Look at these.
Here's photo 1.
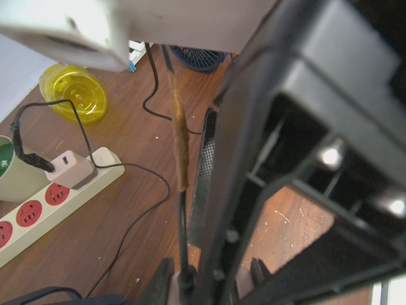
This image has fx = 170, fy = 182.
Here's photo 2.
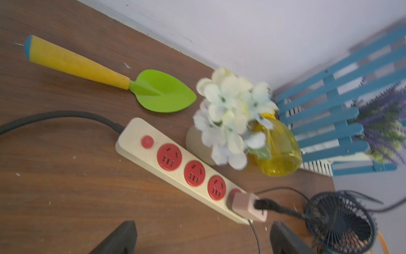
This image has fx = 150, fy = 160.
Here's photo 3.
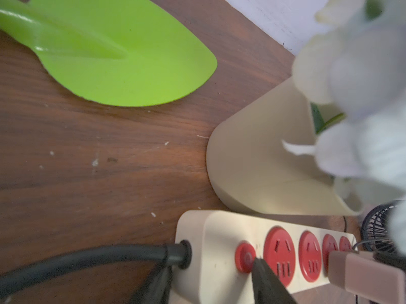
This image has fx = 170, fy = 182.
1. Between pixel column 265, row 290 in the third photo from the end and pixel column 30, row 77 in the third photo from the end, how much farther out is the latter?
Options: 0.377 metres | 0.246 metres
0.377 metres
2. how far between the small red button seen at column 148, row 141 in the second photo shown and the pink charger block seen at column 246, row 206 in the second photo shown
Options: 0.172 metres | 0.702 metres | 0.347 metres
0.172 metres
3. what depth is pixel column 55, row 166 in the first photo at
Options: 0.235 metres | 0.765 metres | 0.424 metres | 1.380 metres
0.235 metres
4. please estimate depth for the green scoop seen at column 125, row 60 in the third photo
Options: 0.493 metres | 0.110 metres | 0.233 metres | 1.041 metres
0.110 metres
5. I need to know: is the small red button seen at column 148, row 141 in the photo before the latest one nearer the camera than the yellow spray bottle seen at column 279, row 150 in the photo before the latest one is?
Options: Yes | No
Yes
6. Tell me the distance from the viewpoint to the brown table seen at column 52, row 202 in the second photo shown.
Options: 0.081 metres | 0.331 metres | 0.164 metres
0.164 metres
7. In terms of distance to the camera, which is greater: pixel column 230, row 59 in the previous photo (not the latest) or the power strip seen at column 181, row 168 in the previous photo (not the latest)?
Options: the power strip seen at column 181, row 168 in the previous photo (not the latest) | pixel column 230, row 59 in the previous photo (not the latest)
pixel column 230, row 59 in the previous photo (not the latest)
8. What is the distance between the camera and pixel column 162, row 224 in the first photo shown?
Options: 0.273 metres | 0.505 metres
0.273 metres
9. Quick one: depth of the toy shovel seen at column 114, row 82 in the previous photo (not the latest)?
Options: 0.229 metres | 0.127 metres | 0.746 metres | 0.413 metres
0.229 metres
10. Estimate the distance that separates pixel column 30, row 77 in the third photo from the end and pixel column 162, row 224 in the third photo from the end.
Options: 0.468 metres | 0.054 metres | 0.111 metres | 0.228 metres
0.468 metres
